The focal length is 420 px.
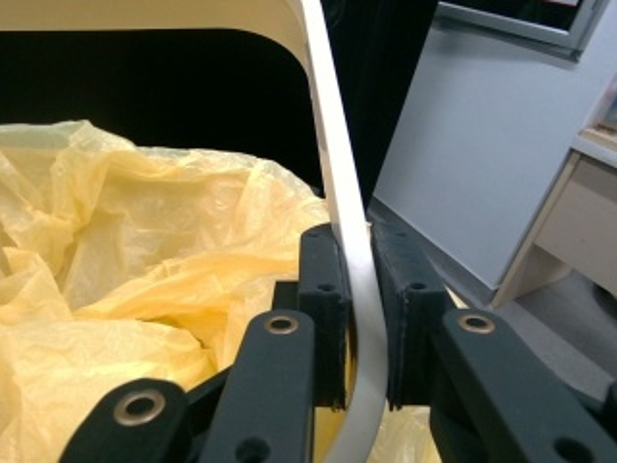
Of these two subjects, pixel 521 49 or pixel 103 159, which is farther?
pixel 521 49

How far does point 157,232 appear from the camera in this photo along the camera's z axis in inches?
8.50

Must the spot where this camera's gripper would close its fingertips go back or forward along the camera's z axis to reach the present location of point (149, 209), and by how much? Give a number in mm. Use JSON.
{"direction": "forward", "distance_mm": 104}

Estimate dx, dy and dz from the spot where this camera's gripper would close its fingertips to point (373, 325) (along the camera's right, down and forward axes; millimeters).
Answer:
(2, 13, -26)

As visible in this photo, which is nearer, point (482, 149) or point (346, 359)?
point (346, 359)

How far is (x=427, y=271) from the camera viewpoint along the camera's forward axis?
84 mm

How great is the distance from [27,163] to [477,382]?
0.697ft

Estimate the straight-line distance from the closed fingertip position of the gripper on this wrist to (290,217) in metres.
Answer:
0.101

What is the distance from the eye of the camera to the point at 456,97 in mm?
1590

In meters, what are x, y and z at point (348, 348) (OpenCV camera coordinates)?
(0.008, 0.024, 0.087)

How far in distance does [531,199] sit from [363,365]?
1.526 meters

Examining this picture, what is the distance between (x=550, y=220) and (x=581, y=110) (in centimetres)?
36.4

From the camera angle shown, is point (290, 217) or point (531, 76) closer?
point (290, 217)

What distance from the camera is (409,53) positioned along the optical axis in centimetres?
142.3

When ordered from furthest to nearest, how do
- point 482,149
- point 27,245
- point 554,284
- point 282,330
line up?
1. point 554,284
2. point 482,149
3. point 27,245
4. point 282,330

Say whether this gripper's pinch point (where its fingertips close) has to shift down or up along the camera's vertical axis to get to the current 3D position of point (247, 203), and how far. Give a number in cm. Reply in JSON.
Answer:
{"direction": "up", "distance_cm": 2.1}

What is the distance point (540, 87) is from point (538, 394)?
5.015ft

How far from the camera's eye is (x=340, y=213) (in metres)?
0.103

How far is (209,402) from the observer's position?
6.7 cm

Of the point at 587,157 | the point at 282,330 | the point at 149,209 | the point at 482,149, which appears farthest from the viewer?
the point at 482,149

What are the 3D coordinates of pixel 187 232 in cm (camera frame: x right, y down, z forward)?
(-6.2, 0.0, 21.8)

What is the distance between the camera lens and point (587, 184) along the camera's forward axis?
1273 mm

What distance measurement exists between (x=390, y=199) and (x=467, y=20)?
0.814 metres

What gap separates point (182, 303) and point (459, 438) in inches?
6.22

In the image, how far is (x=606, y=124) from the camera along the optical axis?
1259mm

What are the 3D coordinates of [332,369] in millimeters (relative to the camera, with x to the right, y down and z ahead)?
(5, 26, 80)

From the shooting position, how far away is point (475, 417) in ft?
0.191
